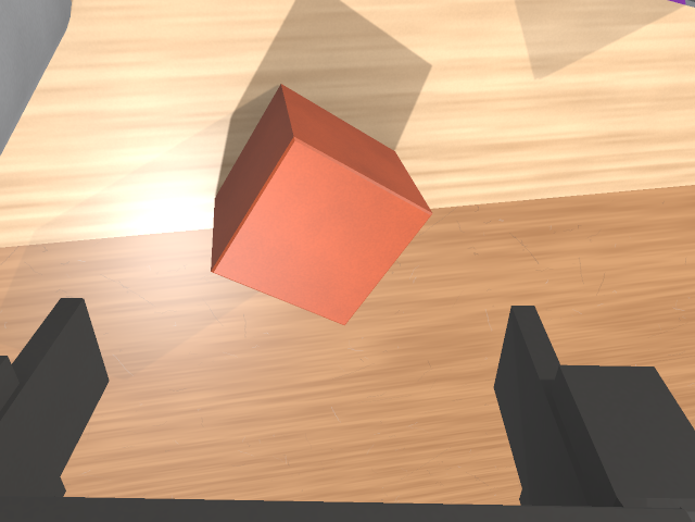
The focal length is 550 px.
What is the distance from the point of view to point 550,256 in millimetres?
266

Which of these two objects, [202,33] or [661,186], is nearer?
[202,33]

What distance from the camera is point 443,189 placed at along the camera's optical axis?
23.5 centimetres

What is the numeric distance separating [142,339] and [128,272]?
37 mm

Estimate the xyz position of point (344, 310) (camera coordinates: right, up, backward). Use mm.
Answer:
(-1, -17, -194)

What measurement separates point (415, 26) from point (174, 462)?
0.821 feet

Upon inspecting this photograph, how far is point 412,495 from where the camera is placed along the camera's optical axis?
359mm

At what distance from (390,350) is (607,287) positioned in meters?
0.12

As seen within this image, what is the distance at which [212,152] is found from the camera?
0.21m

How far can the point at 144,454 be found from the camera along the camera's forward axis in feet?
0.97

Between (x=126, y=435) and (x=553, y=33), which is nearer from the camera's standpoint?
(x=553, y=33)

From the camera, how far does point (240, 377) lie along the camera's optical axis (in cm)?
27.6

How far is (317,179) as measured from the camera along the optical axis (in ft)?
0.54

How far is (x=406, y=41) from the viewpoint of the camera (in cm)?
19.8

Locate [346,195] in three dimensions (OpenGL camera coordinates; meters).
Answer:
(0.000, 0.020, -0.169)

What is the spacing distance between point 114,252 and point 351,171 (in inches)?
4.55
